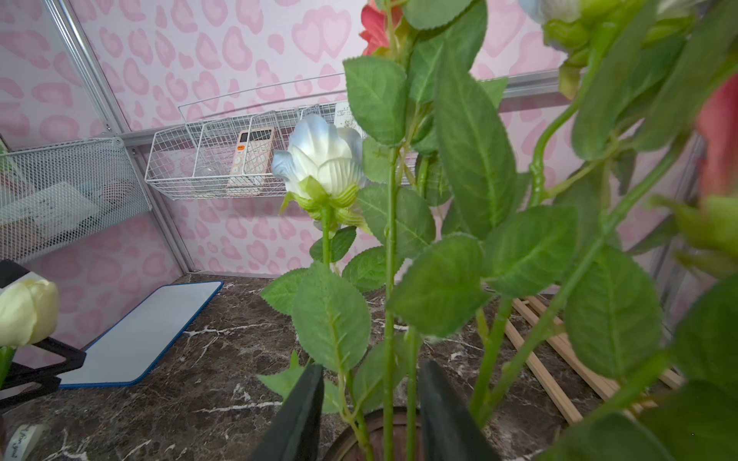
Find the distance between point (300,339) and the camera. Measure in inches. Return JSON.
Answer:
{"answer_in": 5.0}
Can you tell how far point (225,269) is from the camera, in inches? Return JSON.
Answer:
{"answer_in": 32.5}
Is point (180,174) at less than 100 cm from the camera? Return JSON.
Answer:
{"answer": true}
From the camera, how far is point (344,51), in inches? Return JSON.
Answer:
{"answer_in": 19.2}
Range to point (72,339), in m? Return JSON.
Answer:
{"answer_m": 0.611}
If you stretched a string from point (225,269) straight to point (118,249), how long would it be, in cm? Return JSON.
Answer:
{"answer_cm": 26.4}
